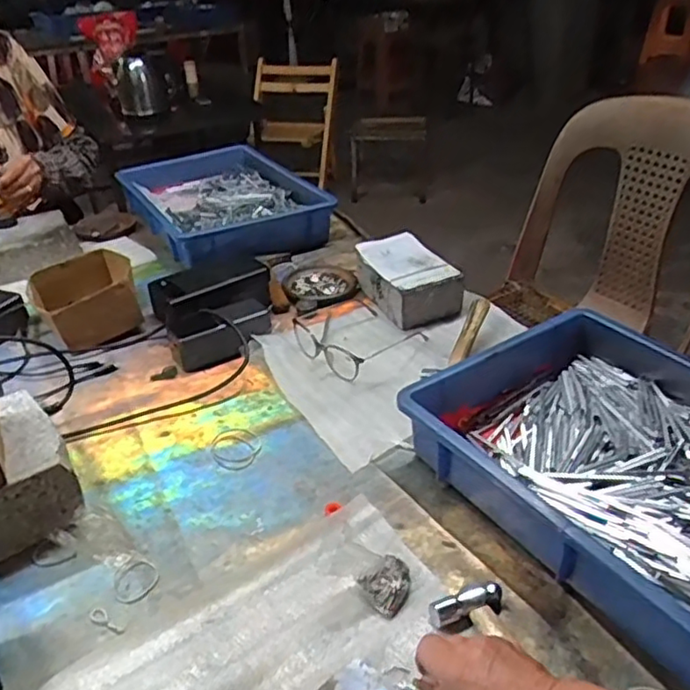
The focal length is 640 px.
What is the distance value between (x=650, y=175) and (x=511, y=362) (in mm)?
461

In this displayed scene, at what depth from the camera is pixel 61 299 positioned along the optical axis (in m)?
0.924

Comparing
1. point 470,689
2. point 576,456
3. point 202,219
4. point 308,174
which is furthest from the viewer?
point 308,174

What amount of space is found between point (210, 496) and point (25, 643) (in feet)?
0.629

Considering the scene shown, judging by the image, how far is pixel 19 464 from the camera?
566mm

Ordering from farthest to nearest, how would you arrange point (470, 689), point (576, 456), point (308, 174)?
point (308, 174) > point (576, 456) > point (470, 689)

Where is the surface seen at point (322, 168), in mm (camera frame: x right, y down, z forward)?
(-83, -653, 2379)

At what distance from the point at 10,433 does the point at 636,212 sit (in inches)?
36.68

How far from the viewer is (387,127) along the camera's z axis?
2.191 meters

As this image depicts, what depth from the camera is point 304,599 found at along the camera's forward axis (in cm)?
53.0

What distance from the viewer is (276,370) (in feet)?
2.585

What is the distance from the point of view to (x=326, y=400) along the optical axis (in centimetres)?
74.1

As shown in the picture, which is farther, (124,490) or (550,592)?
(124,490)

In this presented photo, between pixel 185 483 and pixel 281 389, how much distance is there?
16.8 centimetres

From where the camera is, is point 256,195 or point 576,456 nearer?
point 576,456

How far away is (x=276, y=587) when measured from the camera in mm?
534

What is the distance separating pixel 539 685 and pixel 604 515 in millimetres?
191

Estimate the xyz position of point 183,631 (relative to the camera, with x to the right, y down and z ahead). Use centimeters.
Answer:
(-12.5, 22.1, 49.7)

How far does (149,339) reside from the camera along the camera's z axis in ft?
2.795

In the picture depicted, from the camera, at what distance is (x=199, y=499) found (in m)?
0.626

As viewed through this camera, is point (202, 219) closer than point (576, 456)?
No

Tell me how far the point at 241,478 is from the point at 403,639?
0.754 ft

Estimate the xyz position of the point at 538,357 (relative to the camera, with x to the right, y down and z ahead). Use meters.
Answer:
(0.213, 0.014, 0.710)
